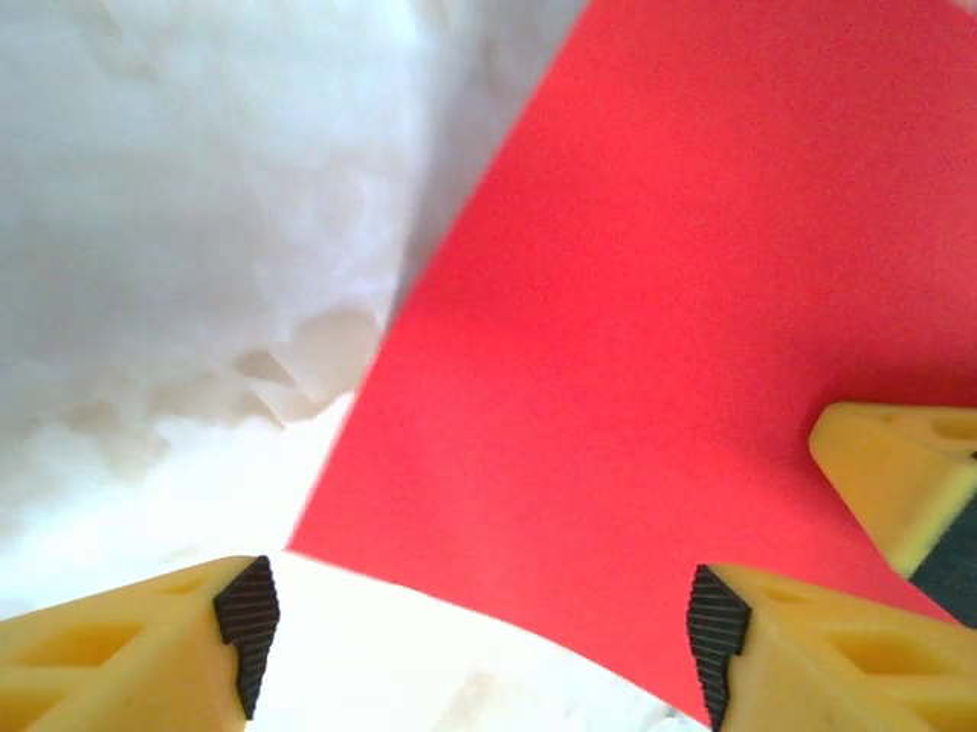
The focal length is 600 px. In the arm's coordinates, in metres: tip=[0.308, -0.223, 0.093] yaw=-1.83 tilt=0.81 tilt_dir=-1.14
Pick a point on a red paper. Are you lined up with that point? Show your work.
Red paper: pixel (713, 243)
Where the gripper would land, going straight down: (295, 509)
Gap right in the image ~ 0.087 m
Gap up in the image ~ 0.071 m
Image right, in the arm's axes = (cos(yaw), sin(yaw)) = (cos(-1.83), sin(-1.83)) = (-0.256, -0.967)
Image up, in the arm's axes = (-sin(yaw), cos(yaw)) = (0.967, -0.256)
Move = gap right * image right + gap up * image up = 0.087 * (-0.256, -0.967) + 0.071 * (0.967, -0.256) = (0.046, -0.102) m
New position = tip + move = (0.308, -0.223) + (0.046, -0.102) = (0.354, -0.325) m
Length of the move = sqrt(0.046**2 + (-0.102)**2) = 0.112 m
Lined up (within 0.02 m)? 0.112 >= 0.02, so no
